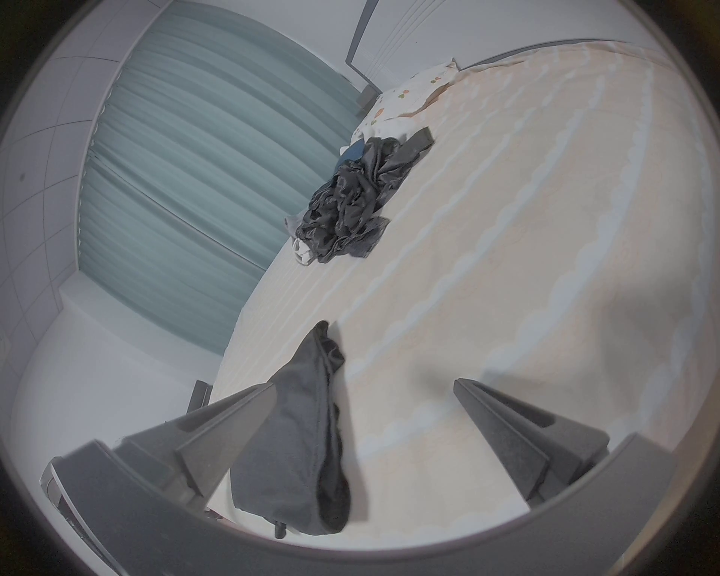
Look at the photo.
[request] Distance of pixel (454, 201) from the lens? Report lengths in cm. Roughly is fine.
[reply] 19
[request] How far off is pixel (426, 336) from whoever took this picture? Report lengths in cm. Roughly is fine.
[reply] 14
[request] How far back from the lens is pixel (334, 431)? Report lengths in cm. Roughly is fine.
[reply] 14
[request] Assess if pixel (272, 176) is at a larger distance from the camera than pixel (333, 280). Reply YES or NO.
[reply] YES
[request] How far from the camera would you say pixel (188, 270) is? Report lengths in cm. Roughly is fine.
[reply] 153
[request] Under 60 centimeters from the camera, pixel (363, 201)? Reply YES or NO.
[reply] YES
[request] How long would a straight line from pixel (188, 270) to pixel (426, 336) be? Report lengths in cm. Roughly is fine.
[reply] 225
